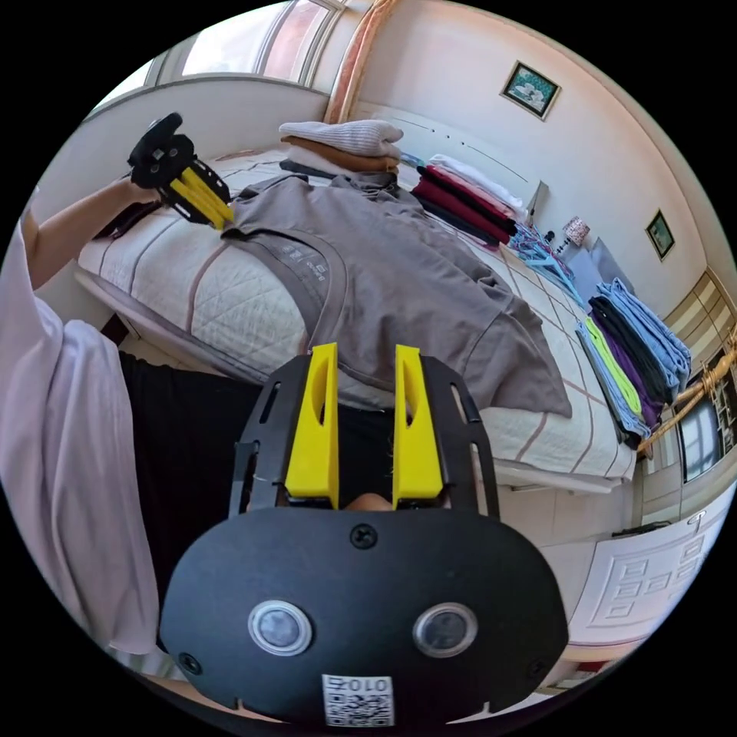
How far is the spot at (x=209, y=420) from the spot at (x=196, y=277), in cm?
approximately 22.6 centimetres
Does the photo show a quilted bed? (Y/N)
Y
